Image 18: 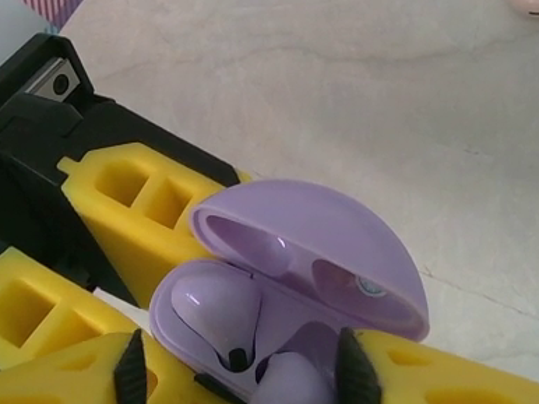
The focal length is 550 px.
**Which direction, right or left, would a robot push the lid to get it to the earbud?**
left

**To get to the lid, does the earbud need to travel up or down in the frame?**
up

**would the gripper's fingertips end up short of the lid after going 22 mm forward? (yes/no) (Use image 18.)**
No

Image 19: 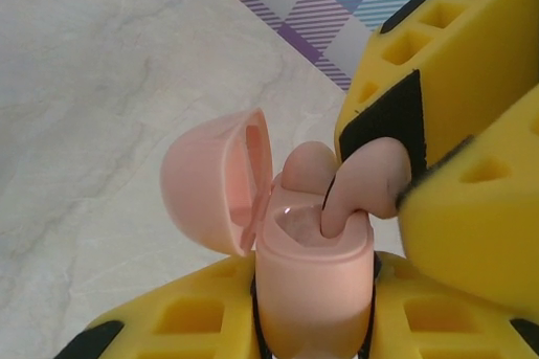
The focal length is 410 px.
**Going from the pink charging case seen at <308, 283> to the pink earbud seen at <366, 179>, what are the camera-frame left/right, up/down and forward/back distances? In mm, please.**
right by 10, up by 14, forward by 11

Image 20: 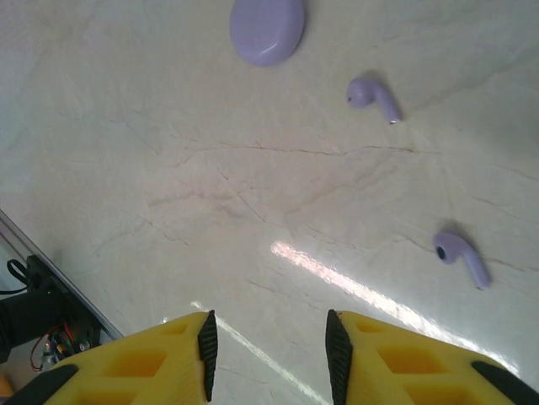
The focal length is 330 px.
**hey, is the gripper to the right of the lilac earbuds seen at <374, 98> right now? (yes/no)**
No

